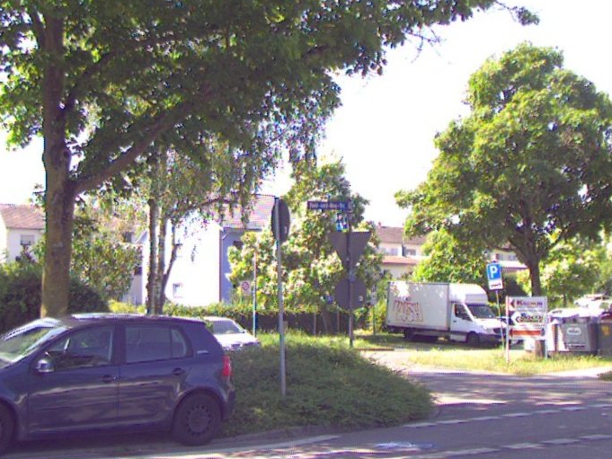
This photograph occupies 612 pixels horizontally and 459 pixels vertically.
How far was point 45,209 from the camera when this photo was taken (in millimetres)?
12648

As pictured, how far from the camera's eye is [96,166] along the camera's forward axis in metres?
13.0

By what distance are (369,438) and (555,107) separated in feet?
66.1

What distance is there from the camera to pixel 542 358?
2513 centimetres

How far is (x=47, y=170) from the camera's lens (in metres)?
12.7

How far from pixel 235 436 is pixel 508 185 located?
21.1m

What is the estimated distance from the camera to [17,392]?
9.01 m

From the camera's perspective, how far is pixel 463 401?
15400 mm

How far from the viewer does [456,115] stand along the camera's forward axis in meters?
30.1

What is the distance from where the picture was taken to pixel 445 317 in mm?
46783

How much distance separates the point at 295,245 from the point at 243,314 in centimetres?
806

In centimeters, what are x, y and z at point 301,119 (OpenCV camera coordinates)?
(-19, -266, 2282)

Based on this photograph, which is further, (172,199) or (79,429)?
(172,199)

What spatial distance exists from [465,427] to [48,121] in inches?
281

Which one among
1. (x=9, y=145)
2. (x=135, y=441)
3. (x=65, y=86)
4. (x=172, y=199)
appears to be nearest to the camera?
(x=135, y=441)

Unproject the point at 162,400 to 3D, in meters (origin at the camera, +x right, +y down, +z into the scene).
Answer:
(-1.67, 1.90, 10.05)

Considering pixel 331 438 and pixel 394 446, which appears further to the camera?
pixel 331 438

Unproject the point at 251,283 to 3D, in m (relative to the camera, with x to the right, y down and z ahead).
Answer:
(-2.61, 2.44, 41.40)

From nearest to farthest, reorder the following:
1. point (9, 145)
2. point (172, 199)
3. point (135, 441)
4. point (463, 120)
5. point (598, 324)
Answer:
point (135, 441)
point (9, 145)
point (172, 199)
point (463, 120)
point (598, 324)

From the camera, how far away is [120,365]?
32.1ft

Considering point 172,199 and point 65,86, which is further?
point 172,199

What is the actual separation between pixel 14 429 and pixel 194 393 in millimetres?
2228

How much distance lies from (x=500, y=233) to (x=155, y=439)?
76.4ft
